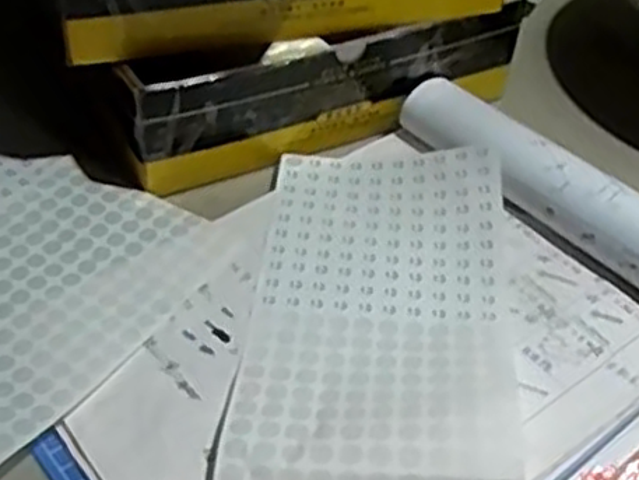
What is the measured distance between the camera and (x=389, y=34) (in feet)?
1.598

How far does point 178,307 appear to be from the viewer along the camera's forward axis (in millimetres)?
427

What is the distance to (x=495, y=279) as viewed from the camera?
17.54 inches

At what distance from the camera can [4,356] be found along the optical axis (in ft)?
1.281

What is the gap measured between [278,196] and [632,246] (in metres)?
0.183

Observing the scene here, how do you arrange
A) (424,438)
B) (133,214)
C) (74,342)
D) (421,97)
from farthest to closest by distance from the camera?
(421,97)
(133,214)
(74,342)
(424,438)

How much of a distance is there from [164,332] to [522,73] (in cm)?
32.1

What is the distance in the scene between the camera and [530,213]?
0.468m

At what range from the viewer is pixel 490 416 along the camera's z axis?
1.200ft

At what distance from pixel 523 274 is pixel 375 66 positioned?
144 millimetres

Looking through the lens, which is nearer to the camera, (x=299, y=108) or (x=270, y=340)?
(x=270, y=340)

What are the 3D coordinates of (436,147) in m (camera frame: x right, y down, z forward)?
(0.066, -0.052, 0.497)

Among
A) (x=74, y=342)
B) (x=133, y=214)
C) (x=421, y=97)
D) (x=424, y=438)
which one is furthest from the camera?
(x=421, y=97)

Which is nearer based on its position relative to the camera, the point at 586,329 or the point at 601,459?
the point at 601,459

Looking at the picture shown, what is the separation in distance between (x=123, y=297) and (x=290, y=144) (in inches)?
5.51

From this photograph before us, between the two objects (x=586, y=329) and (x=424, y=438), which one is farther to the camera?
(x=586, y=329)

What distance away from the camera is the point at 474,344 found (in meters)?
0.412

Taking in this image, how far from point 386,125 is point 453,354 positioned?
0.576 feet

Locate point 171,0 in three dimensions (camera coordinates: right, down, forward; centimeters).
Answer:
(-7.4, -11.9, 43.1)

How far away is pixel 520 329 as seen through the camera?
42.6cm

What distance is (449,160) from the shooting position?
0.491m

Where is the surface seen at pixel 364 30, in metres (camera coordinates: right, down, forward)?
(0.024, -0.115, 0.482)

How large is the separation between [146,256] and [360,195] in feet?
0.403
